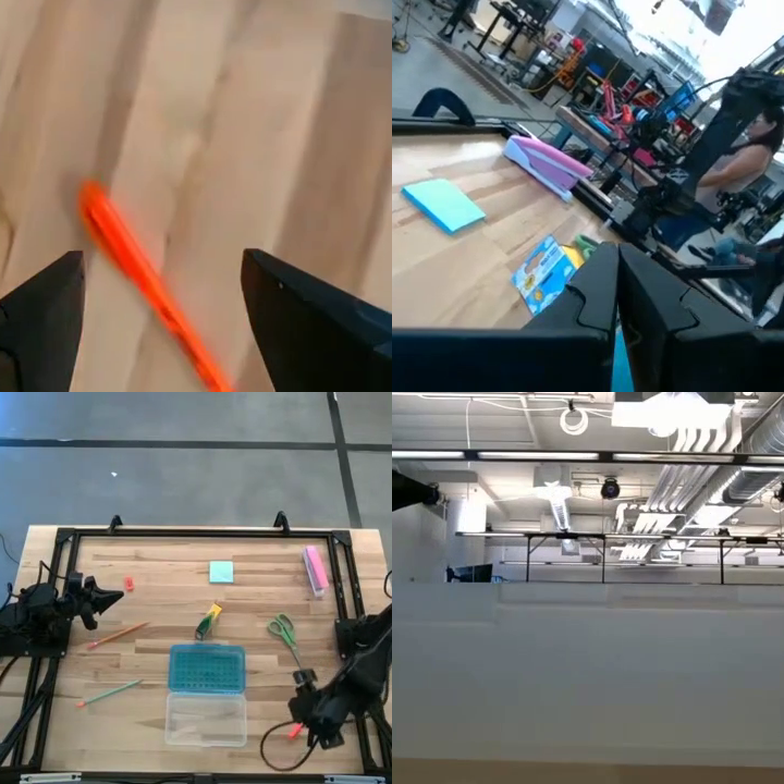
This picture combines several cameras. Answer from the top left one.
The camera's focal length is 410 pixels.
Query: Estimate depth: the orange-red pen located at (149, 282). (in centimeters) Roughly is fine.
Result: I'd say 20 cm.
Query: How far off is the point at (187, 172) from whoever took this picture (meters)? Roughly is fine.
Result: About 0.21 m from the camera.
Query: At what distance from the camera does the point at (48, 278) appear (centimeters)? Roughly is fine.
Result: Around 8 cm.
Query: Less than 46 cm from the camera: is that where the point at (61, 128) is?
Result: yes
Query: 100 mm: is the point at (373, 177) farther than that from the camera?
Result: yes
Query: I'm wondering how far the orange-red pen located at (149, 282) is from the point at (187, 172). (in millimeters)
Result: That's roughly 59 mm.
